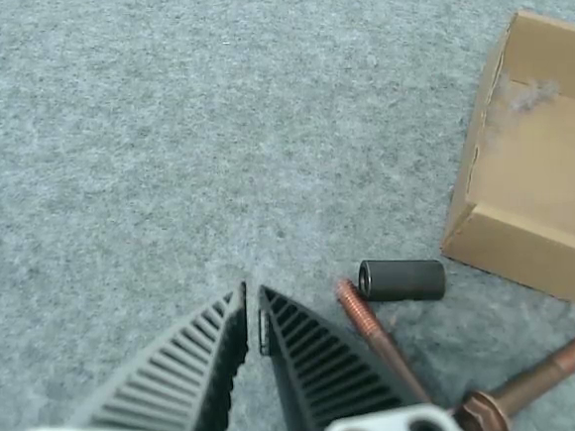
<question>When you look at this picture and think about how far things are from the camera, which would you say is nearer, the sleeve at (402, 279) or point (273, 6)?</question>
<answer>The sleeve at (402, 279)</answer>
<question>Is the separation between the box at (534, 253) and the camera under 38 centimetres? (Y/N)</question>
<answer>Y</answer>
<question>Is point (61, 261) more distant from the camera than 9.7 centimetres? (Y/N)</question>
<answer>Y</answer>
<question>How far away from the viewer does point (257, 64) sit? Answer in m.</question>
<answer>0.278 metres</answer>
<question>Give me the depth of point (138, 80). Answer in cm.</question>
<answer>26.9 centimetres</answer>
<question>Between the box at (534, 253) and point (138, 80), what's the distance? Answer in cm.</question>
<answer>23.0 centimetres</answer>
